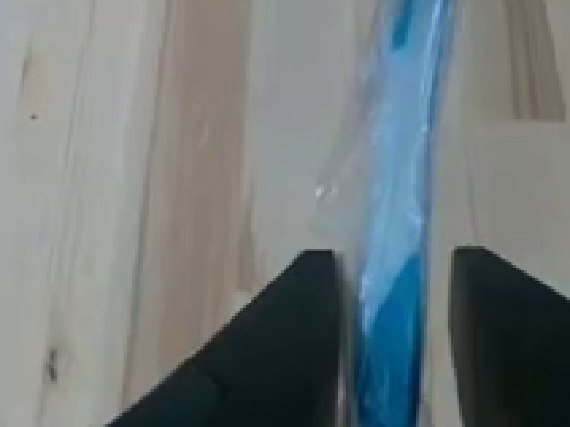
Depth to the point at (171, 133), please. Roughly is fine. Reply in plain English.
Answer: The range from the camera to the point at (171, 133) is 34cm.
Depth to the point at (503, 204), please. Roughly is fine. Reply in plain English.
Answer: The range from the camera to the point at (503, 204) is 34cm.
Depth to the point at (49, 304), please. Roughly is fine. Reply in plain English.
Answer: The range from the camera to the point at (49, 304) is 30cm.
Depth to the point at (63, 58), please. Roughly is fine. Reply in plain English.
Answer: The range from the camera to the point at (63, 58) is 35cm.
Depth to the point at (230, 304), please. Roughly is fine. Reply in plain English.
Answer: The range from the camera to the point at (230, 304) is 31cm.
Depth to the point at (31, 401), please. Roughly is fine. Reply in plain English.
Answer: The range from the camera to the point at (31, 401) is 29cm.
